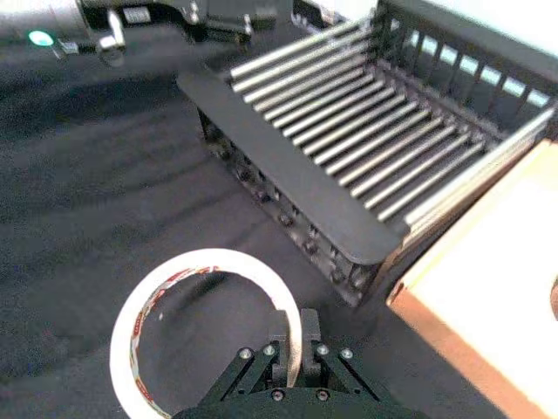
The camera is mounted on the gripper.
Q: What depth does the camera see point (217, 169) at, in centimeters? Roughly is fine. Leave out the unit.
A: 34
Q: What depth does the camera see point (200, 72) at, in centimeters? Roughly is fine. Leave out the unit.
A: 28
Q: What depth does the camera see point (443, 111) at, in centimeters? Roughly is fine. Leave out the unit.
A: 36
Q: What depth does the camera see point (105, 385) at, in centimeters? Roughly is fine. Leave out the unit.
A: 22
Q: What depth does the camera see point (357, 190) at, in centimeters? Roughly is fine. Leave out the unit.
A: 30
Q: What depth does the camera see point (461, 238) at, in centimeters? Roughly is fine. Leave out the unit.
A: 28
